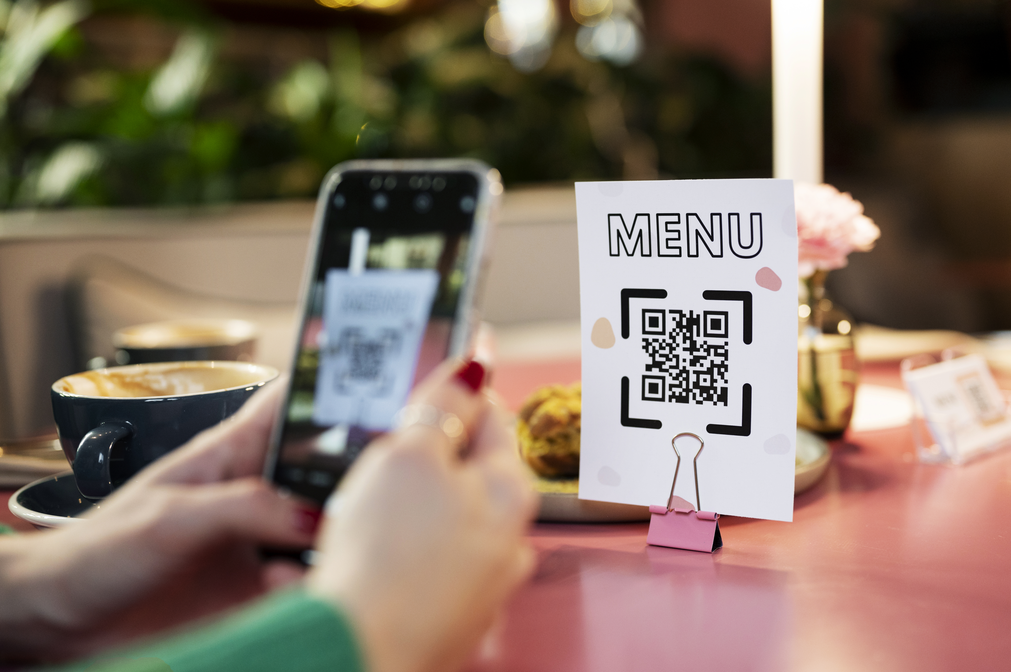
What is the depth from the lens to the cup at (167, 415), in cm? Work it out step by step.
Edges: (80, 491), (272, 368)
Real size across the line of sight ~ 10.8 cm
Size in the image = sqrt((272 - 80)**2 + (491 - 368)**2) = 228 px
Focal length ~ 1400 px
Distance = focal length * real size / size in the image = 1400 * 10.8 / 228 = 66.3 cm
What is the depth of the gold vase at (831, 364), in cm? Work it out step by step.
Edges: (827, 271), (825, 435)
Real size across the line of sight ~ 9.9 cm
Size in the image = sqrt((827 - 825)**2 + (435 - 271)**2) = 164 px
Distance = focal length * real size / size in the image = 1400 * 9.9 / 164 = 84.5 cm
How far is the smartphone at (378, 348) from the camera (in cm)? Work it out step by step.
Edges: (389, 160), (321, 502)
Real size across the line of sight ~ 12.6 cm
Size in the image = sqrt((389 - 321)**2 + (502 - 160)**2) = 349 px
Distance = focal length * real size / size in the image = 1400 * 12.6 / 349 = 50.5 cm
